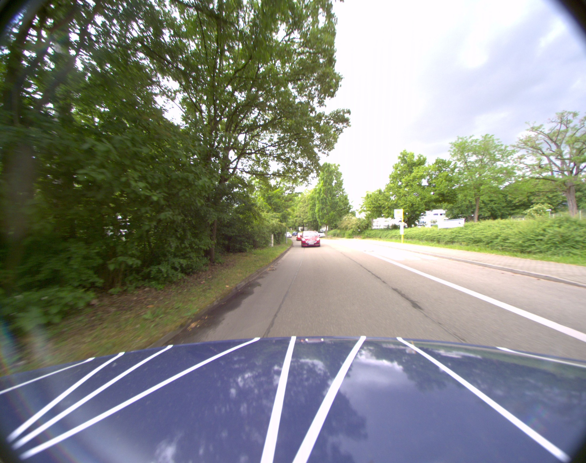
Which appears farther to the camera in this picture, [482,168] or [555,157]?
[555,157]

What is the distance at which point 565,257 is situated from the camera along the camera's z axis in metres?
8.22

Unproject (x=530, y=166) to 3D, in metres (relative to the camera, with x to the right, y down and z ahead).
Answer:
(30.54, -8.72, 26.57)

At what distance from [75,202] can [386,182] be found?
31.7 metres

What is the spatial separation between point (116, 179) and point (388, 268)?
907 cm

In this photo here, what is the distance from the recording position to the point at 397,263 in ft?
32.6

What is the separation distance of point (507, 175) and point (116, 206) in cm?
3177

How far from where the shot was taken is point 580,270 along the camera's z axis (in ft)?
22.7

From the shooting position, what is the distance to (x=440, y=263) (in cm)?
970

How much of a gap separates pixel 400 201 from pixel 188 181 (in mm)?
25726

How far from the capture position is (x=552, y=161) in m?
27.9

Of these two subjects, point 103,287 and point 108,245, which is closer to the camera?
point 108,245

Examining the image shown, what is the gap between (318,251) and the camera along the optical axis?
54.9ft

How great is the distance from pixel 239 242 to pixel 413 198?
21205 millimetres

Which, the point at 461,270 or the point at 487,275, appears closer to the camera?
the point at 487,275

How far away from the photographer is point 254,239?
13.1 metres

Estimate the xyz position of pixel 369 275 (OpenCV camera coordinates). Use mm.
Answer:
(2771, 1514, 7530)

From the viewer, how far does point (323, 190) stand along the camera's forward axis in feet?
124

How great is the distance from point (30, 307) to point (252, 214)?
9241 mm

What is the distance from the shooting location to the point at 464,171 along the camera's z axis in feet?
79.0

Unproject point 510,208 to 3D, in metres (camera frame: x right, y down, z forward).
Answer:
(65.78, -7.76, 62.53)

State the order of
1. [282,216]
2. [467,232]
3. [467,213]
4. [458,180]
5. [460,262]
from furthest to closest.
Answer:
[467,213], [458,180], [282,216], [467,232], [460,262]

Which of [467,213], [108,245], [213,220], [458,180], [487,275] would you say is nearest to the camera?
[108,245]
